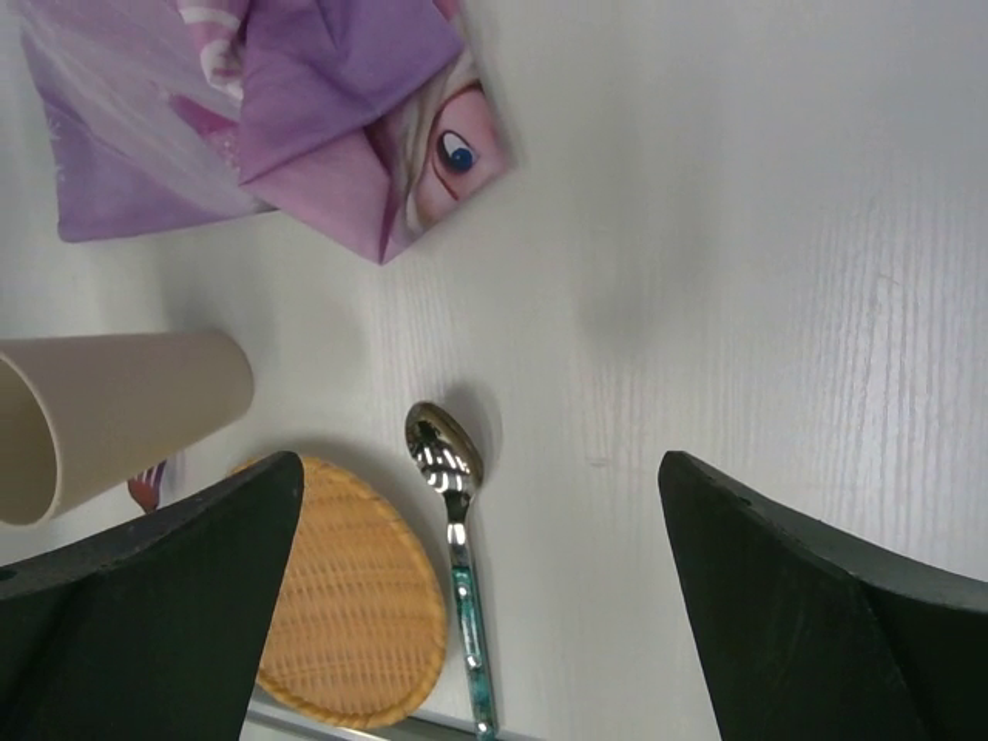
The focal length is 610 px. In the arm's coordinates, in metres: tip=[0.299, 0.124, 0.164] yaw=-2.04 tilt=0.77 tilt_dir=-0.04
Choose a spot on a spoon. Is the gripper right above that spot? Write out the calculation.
Spoon: at (448, 479)
Going straight down, the gripper lands at: (601, 364)
Gap right in the picture ~ -0.077 m
Gap up in the picture ~ -0.066 m
Picture right, in the arm's axes = (cos(yaw), sin(yaw)) = (cos(-2.04), sin(-2.04)) = (-0.452, -0.892)
Picture up, in the arm's axes = (-sin(yaw), cos(yaw)) = (0.892, -0.452)
Move = gap right * picture right + gap up * picture up = -0.077 * (-0.452, -0.892) + (-0.066) * (0.892, -0.452) = (-0.024, 0.099) m
Target = tip + move = (0.299, 0.124) + (-0.024, 0.099) = (0.275, 0.223) m
Distance to move = sqrt((-0.024)**2 + 0.099**2) = 0.102 m
Lined up (within 0.02 m)? 0.102 >= 0.02, so no
